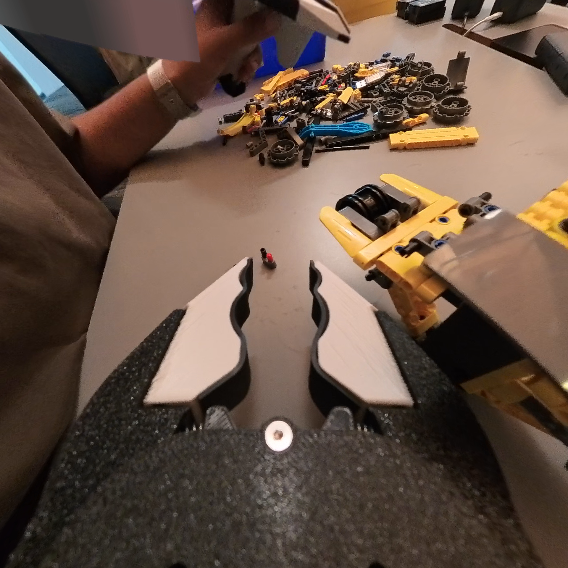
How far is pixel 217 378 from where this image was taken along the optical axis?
6.8cm

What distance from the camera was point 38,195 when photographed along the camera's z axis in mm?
211

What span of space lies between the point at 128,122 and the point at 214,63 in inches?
5.58

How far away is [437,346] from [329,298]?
0.204 ft

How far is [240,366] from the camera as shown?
7.1 centimetres

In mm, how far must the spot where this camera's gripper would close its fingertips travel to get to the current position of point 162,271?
146

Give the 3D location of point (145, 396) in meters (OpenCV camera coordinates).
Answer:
(-0.037, 0.030, 0.063)

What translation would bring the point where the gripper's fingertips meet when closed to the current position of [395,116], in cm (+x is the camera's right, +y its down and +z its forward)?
(13.6, -18.9, 13.6)

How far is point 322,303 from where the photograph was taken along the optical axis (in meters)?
0.103

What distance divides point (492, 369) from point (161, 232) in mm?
294

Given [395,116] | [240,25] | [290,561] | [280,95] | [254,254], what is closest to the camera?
[290,561]

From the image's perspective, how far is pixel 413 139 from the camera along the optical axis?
27.1cm

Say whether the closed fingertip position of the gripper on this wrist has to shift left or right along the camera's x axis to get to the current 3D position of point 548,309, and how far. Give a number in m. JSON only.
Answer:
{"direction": "right", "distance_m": 0.055}

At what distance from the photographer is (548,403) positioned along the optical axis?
0.082m

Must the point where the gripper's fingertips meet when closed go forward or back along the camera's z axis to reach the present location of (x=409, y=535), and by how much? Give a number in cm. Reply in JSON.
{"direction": "back", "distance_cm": 11.3}

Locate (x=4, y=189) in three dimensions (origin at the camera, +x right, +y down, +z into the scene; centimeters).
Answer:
(-21.5, -7.3, 18.4)

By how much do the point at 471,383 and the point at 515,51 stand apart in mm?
532

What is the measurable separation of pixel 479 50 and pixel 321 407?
0.585 m

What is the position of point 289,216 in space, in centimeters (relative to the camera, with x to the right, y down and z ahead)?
(0.6, -7.1, 24.9)

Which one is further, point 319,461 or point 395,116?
point 395,116

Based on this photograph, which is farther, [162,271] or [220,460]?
[162,271]

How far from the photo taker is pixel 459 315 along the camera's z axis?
0.310ft

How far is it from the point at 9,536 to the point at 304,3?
1.557ft

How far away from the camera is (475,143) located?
0.263 metres

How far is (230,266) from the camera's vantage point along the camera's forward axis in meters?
0.226

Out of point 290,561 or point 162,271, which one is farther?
point 162,271

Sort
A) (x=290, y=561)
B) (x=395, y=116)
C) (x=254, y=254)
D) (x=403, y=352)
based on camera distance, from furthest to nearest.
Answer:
(x=395, y=116), (x=254, y=254), (x=403, y=352), (x=290, y=561)
